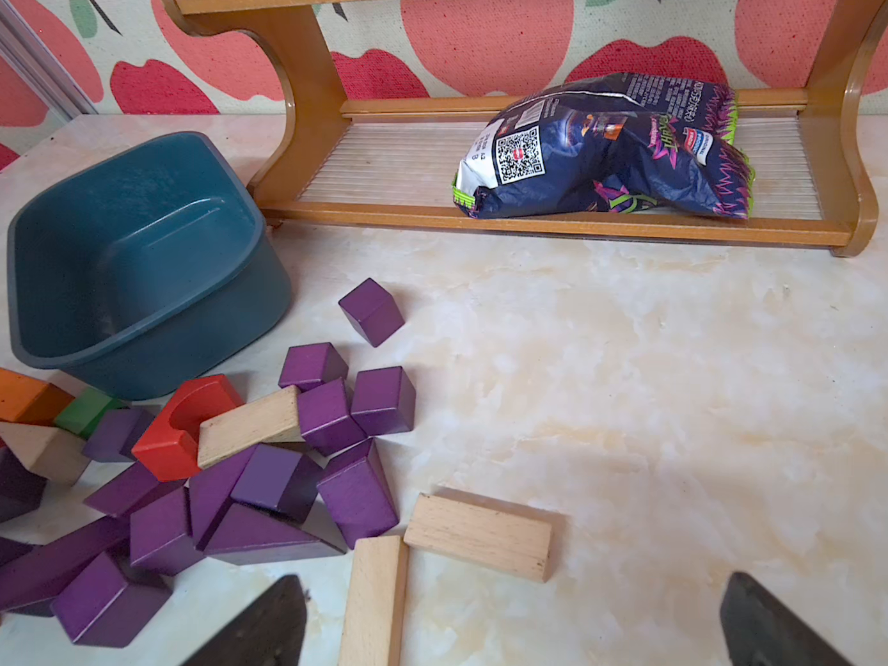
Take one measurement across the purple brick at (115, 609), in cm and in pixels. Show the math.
True size ≈ 4.1 cm
Opposite edges: (78, 574), (139, 631)
Size in pixels = √((139 − 78)² + (631 − 574)²) = 83 px
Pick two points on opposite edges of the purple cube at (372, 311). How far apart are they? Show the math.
True size ≈ 3.2 cm
Opposite edges: (354, 326), (392, 297)
Size in pixels = √((392 − 354)² + (326 − 297)²) = 48 px
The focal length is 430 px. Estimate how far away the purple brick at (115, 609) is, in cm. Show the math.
Distance = focal length × true size / size in pixels = 430 × 4.1 / 83 = 21.2 cm
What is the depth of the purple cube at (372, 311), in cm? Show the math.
Distance = focal length × true size / size in pixels = 430 × 3.2 / 48 = 28.7 cm
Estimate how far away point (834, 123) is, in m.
0.32
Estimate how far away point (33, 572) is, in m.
0.22
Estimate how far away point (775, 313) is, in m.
0.29
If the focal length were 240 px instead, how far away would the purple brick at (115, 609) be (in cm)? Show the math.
Distance = focal length × true size / size in pixels = 240 × 4.1 / 83 = 11.9 cm
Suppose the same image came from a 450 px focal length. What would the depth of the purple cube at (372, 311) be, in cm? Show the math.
Distance = focal length × true size / size in pixels = 450 × 3.2 / 48 = 30.0 cm
